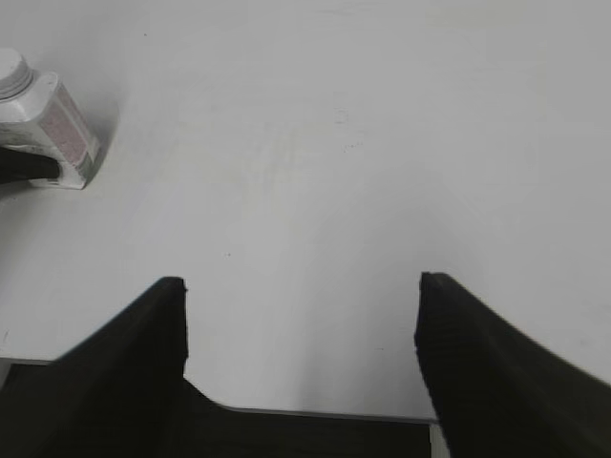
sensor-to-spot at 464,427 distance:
4 inches.
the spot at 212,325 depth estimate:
14 inches.
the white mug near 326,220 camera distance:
Not in this picture.
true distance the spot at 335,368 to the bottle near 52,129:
12 inches.
